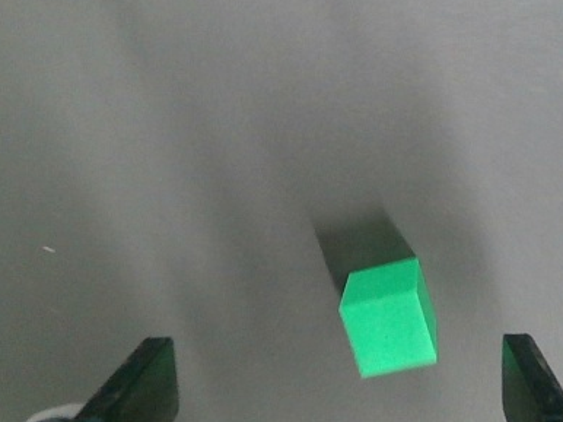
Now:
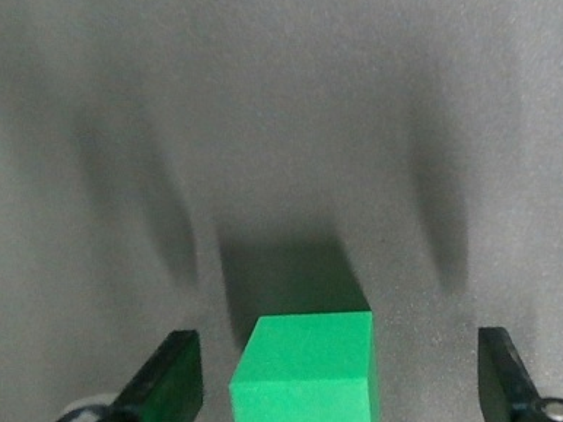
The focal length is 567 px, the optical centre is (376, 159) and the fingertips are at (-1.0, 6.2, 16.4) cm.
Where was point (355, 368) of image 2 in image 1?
[409, 287]
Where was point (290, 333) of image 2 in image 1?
[369, 277]
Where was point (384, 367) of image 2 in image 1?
[433, 290]
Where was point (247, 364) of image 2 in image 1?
[346, 297]
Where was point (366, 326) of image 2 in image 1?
[414, 265]
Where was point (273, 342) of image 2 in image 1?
[359, 284]
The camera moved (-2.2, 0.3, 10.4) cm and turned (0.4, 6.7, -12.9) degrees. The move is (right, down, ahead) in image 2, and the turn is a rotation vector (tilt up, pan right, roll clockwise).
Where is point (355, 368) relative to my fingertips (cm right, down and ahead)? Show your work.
In image 1: (409, 287)
Lens distortion: small
Without the rotation = (409, 287) rotated by (-0.4, -6.7, 12.9) degrees = (313, 288)
Shift in y = 288 - 368 = -80 px
Pixels from centre = 288 - 159 = 129 px
Depth = (focal length * move down - pixels from centre * move ahead) / shift = (567 * 0.3 - 129 * 10.4) / (-80) = (170.1 - 1341.6) / (-80) = -1171.5 / (-80) = 14.6 cm
Right of the camera = (x - centre x) * depth / focal length = (355 - 376) * 14.6 / 567 = -0.5 cm
Down from the camera = (y - centre y) * depth / focal length = (368 - 159) * 14.6 / 567 = 5.4 cm
Offset = (right, down, depth) - fingertips = (-0.5, 5.4, 14.6) - (-1.0, 6.2, 16.4) = (0.5, -0.8, -1.8) cm
Between the fingers? yes
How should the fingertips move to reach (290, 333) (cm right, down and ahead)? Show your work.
In image 1: (369, 277)
Lens distortion: small
Without the rotation = (369, 277) rotated by (-0.4, -6.7, 12.9) degrees = (276, 270)
Shift in y = 270 - 333 = -63 px
Pixels from centre = 270 - 159 = 111 px
Depth = (focal length * move down - pixels from centre * move ahead) / shift = (567 * 0.3 - 111 * 10.4) / (-63) = (170.1 - 1154.4) / (-63) = -984.3 / (-63) = 15.6 cm
Right of the camera = (x - centre x) * depth / focal length = (290 - 376) * 15.6 / 567 = -2.4 cm
Down from the camera = (y - centre y) * depth / focal length = (333 - 159) * 15.6 / 567 = 4.8 cm
Offset = (right, down, depth) - fingertips = (-2.4, 4.8, 15.6) - (-1.0, 6.2, 16.4) = (-1.4, -1.4, -0.8) cm
Between the fingers? maybe
